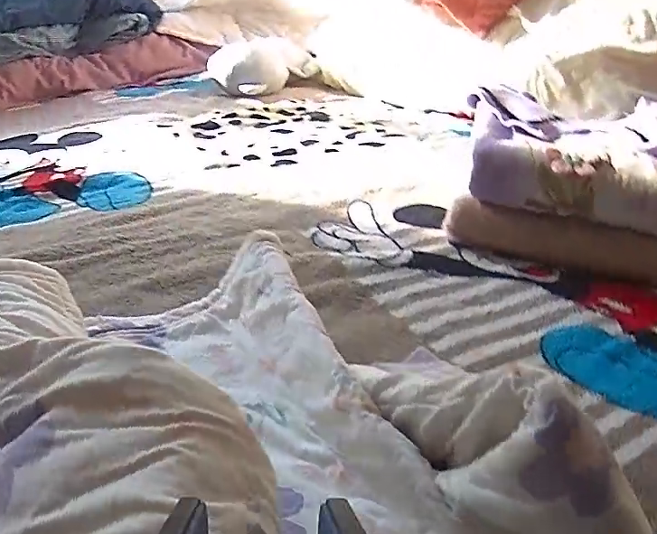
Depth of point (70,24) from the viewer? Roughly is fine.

115 centimeters

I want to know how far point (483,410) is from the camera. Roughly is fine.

25 centimeters

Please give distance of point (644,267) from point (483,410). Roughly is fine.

33 centimeters

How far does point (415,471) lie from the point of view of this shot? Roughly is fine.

27 centimeters

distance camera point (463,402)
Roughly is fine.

26 centimeters

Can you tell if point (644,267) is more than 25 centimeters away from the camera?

yes

